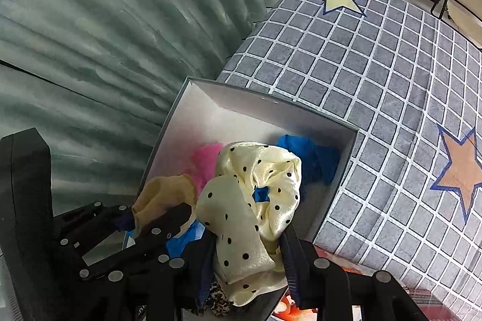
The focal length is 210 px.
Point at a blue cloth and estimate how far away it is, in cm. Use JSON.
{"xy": [319, 159], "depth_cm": 23.2}
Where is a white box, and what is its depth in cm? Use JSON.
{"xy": [209, 111], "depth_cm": 29.4}
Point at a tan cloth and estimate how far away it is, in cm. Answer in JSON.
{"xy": [160, 194], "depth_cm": 16.0}
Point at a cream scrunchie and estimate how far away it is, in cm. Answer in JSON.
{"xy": [248, 228], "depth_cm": 8.6}
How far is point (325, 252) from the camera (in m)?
0.240
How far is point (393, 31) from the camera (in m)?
0.237
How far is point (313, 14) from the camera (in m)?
0.282
